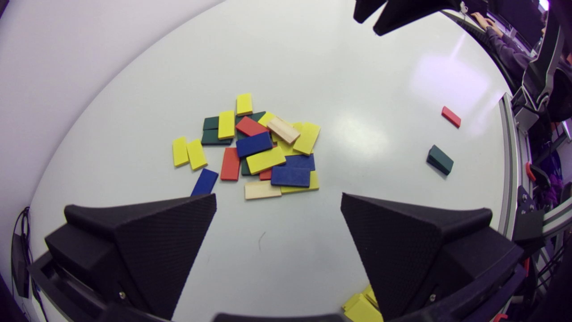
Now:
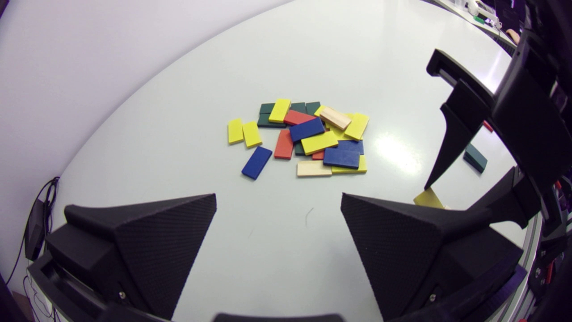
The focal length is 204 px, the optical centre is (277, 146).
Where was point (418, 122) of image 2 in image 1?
[376, 126]
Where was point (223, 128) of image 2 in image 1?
[168, 149]
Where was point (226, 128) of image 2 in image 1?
[171, 148]
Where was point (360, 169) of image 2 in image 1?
[311, 187]
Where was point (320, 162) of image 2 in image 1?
[268, 182]
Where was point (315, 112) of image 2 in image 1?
[263, 124]
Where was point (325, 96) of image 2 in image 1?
[273, 103]
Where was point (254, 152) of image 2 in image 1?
[200, 175]
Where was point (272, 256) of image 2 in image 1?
[232, 282]
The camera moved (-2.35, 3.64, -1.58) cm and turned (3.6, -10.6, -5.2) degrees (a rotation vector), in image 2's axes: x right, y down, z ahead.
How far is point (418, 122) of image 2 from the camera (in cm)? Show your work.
Same point in image 1: (376, 126)
Lens distortion: too large to triangulate
Depth by eye ≈ 24.1 cm
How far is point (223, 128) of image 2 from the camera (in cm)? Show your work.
Same point in image 1: (168, 149)
Lens distortion: too large to triangulate
Depth by eye ≈ 30.4 cm
